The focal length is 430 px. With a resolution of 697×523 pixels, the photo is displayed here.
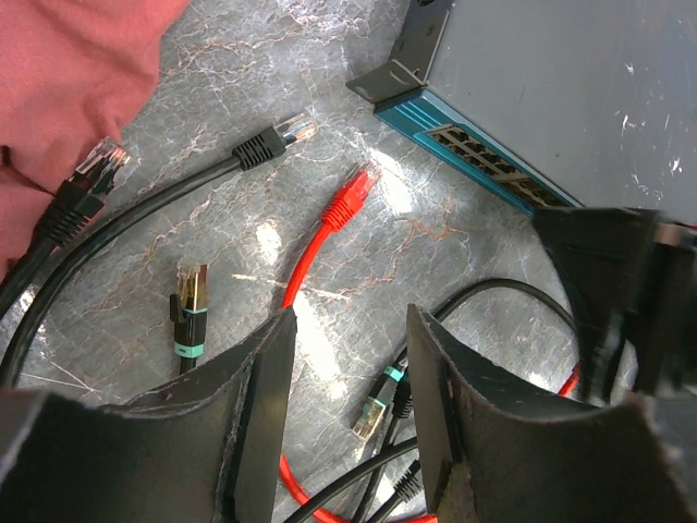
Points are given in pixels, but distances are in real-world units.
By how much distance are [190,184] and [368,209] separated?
0.098m

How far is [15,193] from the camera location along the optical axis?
0.466 feet

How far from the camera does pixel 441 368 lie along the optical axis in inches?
3.69

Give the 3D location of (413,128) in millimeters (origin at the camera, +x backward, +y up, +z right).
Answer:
(-239, 76, 33)

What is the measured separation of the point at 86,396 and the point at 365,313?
0.141 m

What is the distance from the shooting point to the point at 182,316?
18.2 cm

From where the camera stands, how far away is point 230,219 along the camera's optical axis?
0.204 metres

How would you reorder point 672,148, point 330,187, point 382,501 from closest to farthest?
point 330,187, point 382,501, point 672,148

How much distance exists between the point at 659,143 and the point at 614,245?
169 mm

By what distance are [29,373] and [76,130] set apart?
0.321ft

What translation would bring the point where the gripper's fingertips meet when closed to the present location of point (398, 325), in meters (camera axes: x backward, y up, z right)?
(-0.111, -0.019, 0.028)

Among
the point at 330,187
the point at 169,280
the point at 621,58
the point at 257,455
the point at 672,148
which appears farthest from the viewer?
the point at 672,148

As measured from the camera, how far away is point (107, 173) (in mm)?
157

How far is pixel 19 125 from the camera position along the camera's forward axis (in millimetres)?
127

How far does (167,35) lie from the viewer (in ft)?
0.600

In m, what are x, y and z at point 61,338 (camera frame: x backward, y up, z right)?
(-0.173, -0.031, -0.120)

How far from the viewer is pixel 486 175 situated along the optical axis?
277 millimetres

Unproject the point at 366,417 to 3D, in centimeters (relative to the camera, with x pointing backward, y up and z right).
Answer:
(-24.1, -8.7, 0.7)

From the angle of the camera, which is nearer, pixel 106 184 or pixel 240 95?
pixel 106 184

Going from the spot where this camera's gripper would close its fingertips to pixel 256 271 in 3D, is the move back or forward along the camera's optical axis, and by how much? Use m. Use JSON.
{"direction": "forward", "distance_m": 0.063}

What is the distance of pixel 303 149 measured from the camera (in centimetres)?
22.0

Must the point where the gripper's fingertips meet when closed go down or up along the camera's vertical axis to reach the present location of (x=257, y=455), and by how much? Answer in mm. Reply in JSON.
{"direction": "down", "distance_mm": 23}

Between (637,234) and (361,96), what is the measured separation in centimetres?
15.6

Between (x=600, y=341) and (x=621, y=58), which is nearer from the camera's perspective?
(x=600, y=341)

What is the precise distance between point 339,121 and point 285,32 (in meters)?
0.050

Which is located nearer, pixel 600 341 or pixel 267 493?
pixel 267 493

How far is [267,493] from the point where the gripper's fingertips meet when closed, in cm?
6.2
